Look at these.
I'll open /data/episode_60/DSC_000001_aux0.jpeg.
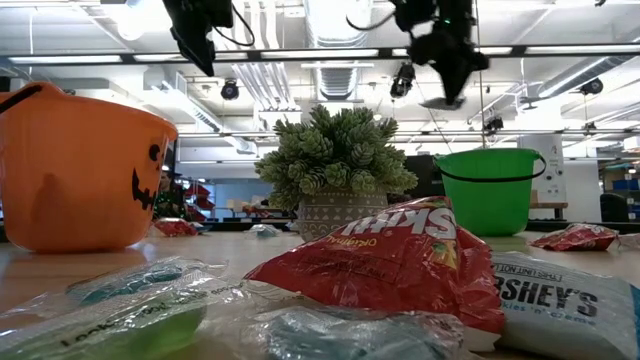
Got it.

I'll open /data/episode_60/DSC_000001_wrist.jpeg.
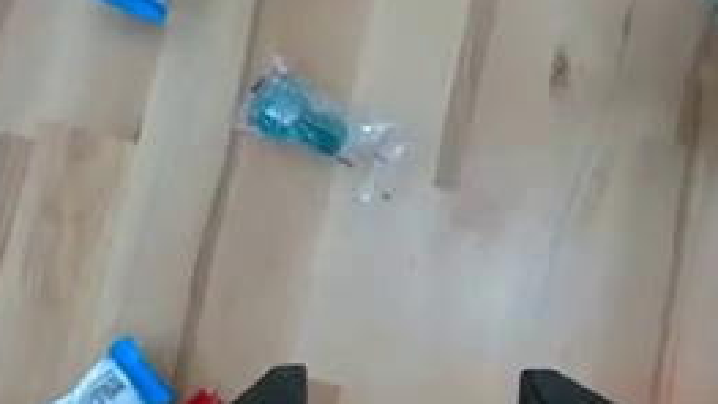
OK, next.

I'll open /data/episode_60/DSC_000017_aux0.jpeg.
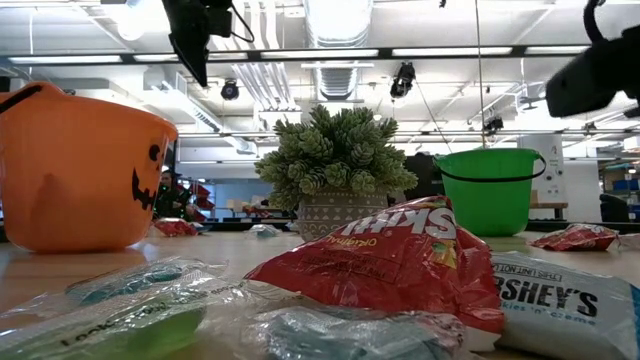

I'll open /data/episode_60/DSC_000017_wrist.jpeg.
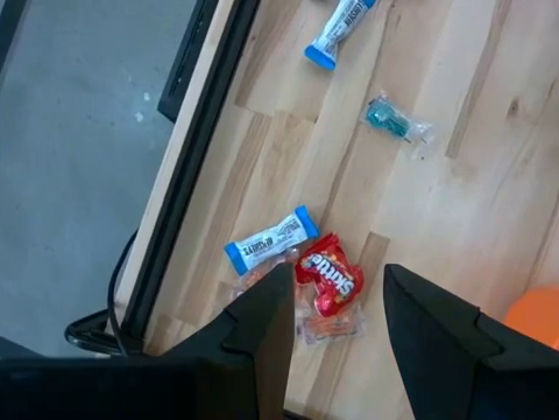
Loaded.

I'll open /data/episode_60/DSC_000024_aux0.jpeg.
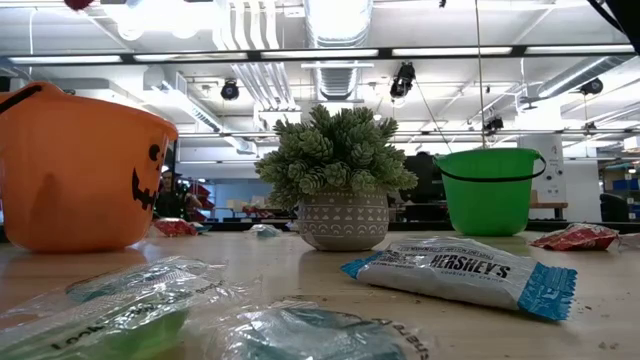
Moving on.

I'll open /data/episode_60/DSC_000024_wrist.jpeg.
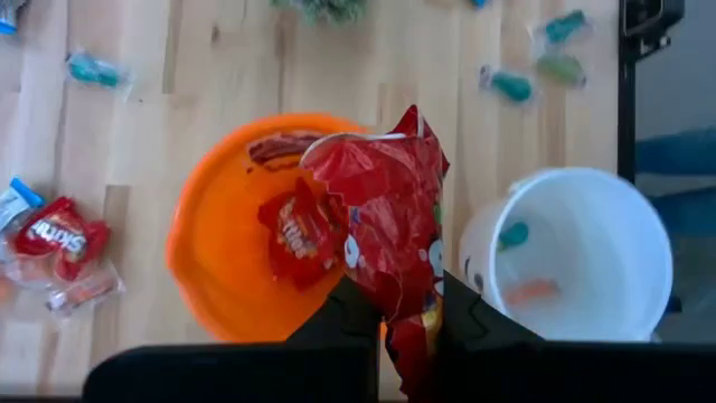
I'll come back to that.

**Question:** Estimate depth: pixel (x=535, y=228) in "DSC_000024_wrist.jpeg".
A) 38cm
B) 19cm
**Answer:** A)

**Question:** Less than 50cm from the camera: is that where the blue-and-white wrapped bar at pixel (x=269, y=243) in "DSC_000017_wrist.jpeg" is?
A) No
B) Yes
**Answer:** B)

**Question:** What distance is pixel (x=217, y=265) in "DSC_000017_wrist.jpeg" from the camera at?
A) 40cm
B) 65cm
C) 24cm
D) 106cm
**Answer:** A)

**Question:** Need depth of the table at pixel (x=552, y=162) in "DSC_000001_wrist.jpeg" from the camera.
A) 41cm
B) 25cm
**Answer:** A)

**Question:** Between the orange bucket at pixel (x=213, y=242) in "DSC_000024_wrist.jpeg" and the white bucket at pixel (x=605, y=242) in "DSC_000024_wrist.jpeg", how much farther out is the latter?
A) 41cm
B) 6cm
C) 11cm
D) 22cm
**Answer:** B)

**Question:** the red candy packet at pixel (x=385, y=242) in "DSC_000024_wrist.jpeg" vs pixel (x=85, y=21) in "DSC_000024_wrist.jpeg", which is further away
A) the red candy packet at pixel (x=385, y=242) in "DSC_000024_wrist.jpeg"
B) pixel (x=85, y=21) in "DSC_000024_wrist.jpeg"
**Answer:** B)

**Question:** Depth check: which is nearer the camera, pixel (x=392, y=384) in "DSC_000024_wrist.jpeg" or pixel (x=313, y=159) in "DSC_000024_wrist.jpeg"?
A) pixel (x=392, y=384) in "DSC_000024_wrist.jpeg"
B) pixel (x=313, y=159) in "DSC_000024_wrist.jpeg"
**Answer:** B)

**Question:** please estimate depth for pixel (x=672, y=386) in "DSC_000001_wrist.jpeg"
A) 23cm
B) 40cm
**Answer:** B)

